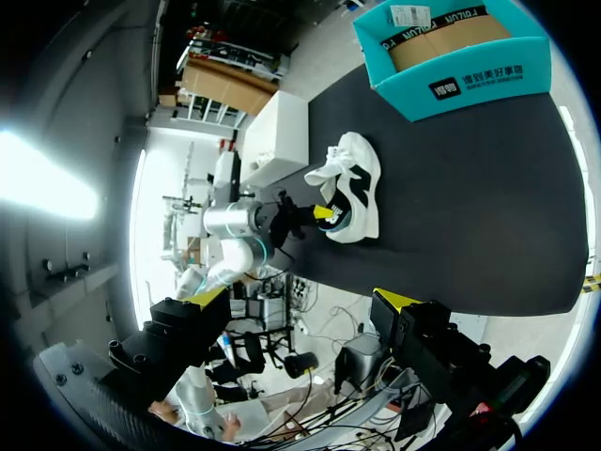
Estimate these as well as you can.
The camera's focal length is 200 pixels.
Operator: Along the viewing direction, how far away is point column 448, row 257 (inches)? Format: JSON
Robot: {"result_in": 12.0}
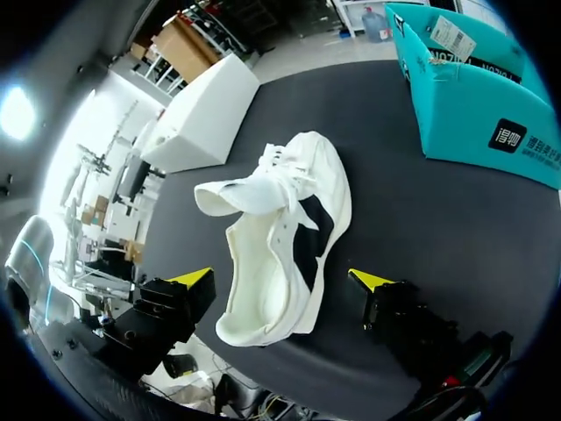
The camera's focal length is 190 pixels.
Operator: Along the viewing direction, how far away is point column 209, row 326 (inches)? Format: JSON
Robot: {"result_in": 11.7}
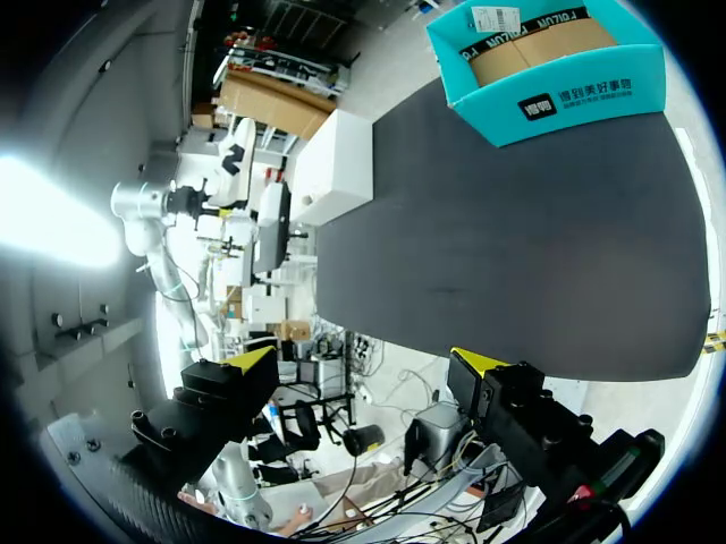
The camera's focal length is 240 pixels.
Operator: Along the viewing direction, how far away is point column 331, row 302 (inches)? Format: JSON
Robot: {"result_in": 34.8}
